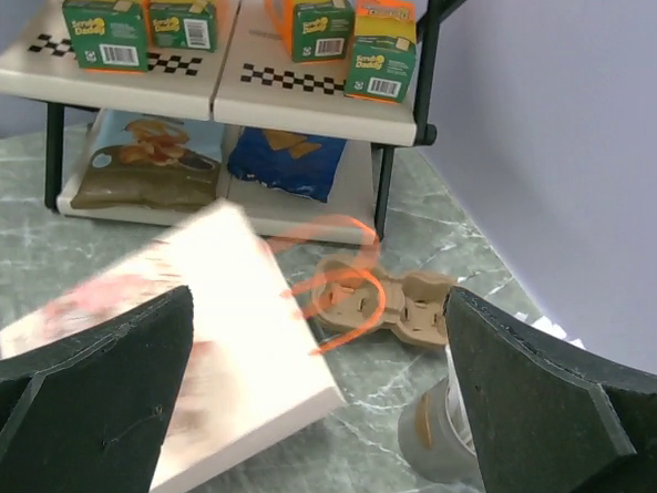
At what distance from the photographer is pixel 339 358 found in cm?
58.7

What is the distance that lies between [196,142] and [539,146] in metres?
0.503

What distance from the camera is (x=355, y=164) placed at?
73.9cm

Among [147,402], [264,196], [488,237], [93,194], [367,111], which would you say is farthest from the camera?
[488,237]

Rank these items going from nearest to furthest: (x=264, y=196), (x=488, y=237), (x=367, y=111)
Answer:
(x=367, y=111), (x=264, y=196), (x=488, y=237)

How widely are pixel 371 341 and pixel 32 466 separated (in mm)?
555

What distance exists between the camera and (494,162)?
2.264 feet

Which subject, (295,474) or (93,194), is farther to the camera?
(93,194)

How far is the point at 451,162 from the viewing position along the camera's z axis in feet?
2.568

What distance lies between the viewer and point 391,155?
2.143 feet

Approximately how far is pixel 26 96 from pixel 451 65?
0.598 meters

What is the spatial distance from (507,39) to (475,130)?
146mm

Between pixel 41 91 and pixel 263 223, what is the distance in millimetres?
308

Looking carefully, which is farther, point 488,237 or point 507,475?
point 488,237

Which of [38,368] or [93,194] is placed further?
[93,194]

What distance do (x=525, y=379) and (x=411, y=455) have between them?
483 millimetres

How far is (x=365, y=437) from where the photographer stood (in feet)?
1.768

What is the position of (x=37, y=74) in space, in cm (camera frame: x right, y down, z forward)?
(-30.7, -18.1, 45.7)

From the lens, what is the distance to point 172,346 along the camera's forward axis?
0.129 meters

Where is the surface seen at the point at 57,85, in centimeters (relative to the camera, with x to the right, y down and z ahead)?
(-28.7, -17.0, 45.9)

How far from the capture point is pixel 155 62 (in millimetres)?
499

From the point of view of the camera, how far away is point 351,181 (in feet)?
2.349

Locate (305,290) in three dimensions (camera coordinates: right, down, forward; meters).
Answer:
(-0.033, 0.063, 0.624)
